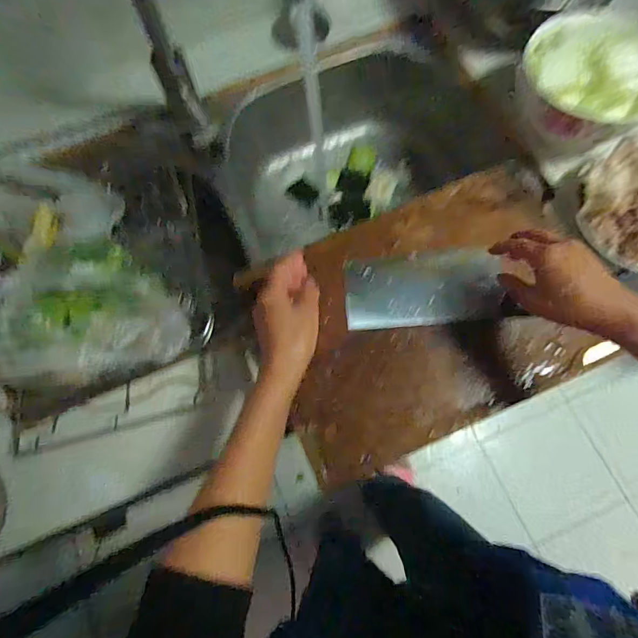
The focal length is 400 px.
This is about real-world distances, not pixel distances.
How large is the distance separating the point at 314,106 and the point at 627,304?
0.348m

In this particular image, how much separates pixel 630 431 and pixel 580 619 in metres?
1.227

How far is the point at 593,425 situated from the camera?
4.027 feet

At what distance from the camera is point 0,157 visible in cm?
50.6

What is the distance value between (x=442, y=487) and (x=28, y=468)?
1053 mm

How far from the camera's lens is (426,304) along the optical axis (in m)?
0.478

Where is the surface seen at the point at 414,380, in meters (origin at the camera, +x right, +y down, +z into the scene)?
(0.110, 0.071, 0.462)

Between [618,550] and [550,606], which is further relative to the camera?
[618,550]

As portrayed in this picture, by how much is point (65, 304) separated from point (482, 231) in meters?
0.477

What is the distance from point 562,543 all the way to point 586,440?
305 mm

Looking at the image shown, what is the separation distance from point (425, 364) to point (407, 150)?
44.5 cm

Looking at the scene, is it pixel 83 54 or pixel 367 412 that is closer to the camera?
pixel 367 412

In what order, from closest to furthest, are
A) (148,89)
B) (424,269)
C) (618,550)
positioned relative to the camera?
(424,269), (148,89), (618,550)

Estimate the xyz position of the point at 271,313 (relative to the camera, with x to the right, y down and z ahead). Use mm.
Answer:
(-43, -5, 362)

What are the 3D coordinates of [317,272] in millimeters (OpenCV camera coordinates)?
(-2, -55, 485)

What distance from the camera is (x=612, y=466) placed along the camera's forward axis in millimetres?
1188

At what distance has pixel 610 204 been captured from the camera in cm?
48.7

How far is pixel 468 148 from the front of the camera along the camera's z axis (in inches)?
26.94

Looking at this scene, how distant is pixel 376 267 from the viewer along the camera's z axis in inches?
19.57

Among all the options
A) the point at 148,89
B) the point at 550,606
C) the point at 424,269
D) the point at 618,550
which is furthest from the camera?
the point at 618,550

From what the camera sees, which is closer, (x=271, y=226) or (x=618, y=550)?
(x=271, y=226)

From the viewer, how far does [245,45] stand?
58.8cm

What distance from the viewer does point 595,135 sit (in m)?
0.505
